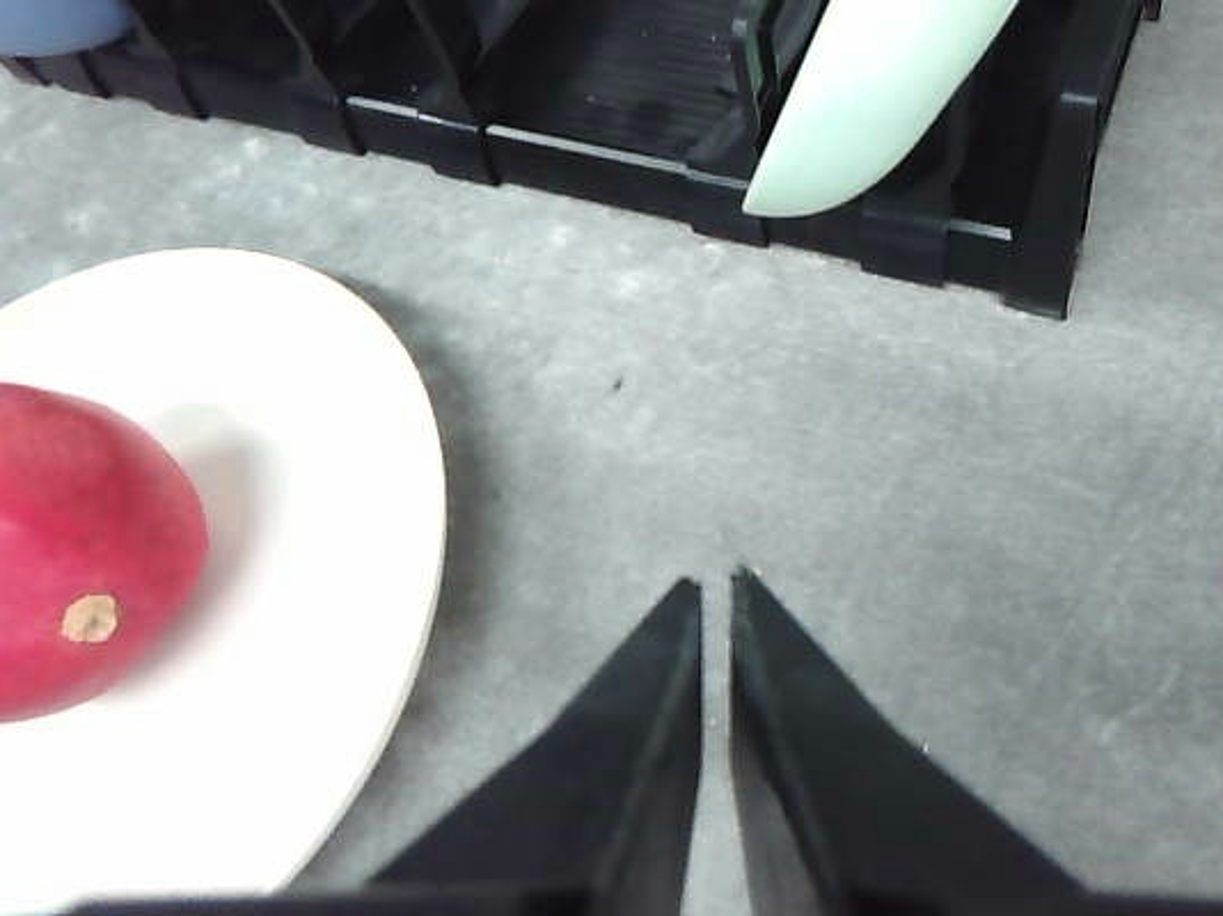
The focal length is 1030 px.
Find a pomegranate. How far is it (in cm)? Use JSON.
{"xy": [81, 516], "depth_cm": 22.3}
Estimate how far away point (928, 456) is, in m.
0.253
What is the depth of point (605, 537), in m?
0.260
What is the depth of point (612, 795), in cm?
7.8
